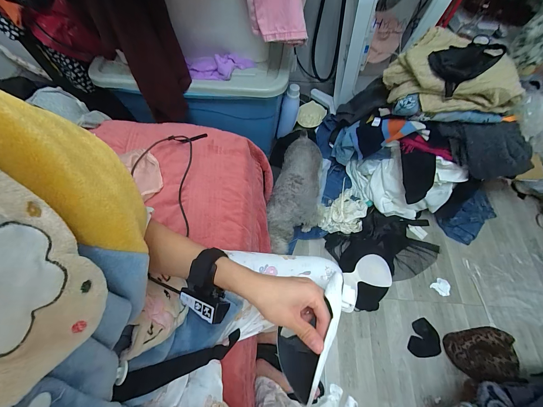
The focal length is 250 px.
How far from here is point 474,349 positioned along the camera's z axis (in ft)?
2.661

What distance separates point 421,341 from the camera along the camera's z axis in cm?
87.2

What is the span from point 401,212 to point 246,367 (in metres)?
0.844

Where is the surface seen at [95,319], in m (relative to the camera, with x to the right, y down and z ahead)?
(-0.141, 0.093, 0.196)

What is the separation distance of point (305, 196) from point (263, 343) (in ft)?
1.681

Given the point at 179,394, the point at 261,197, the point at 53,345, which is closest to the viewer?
the point at 53,345

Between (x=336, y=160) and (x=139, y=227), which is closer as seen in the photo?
(x=139, y=227)

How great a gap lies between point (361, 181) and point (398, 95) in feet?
1.280

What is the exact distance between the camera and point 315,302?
30.4 centimetres

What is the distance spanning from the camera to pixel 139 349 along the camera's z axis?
32.8cm

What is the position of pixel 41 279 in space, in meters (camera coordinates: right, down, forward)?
(-0.146, 0.048, 0.155)

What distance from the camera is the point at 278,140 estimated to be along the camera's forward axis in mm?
1174

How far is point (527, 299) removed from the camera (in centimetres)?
92.9

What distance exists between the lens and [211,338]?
42.9cm

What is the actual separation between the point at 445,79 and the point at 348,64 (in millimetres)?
455

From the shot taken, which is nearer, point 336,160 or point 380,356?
point 380,356

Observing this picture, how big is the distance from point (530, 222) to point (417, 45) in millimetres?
939

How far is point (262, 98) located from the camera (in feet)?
2.839

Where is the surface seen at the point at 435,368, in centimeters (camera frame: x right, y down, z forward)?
(55.8, 56.2, 83.3)

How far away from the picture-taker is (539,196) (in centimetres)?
107.0

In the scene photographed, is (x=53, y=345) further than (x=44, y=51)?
No

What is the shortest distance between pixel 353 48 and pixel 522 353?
1269 millimetres

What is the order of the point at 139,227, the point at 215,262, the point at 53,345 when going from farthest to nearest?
the point at 215,262
the point at 139,227
the point at 53,345
